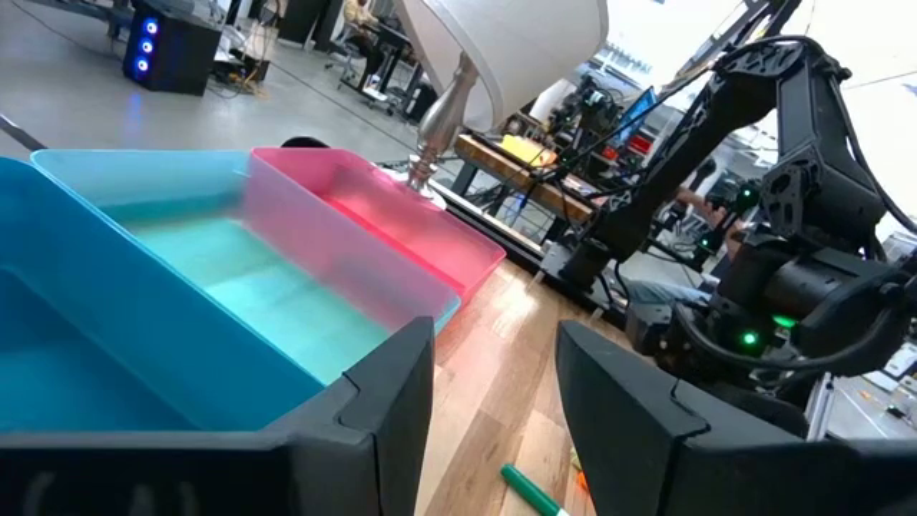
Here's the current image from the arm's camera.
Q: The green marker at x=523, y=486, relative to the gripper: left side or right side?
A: right
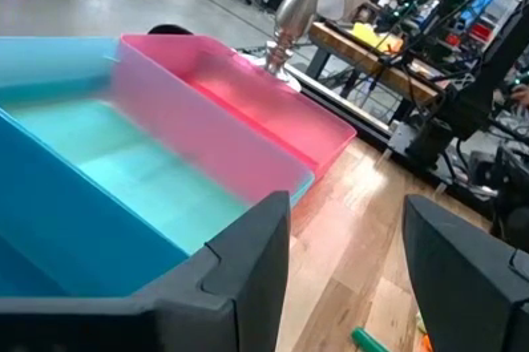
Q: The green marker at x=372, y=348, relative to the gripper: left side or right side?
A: right
